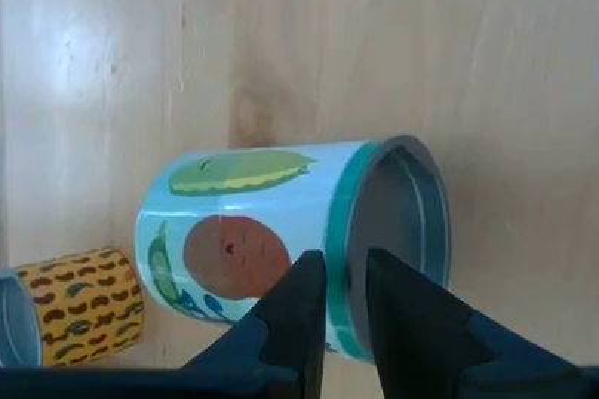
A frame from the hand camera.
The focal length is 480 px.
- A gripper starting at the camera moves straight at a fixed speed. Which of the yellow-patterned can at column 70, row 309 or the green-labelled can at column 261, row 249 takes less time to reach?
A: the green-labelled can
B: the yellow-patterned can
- A
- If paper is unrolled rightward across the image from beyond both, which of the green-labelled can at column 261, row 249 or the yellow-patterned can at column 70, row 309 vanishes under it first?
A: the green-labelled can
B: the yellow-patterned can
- B
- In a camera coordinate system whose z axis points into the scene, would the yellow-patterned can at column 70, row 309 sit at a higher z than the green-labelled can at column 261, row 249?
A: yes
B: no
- A
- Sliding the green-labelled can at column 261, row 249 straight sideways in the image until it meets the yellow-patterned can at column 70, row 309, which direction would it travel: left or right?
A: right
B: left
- B
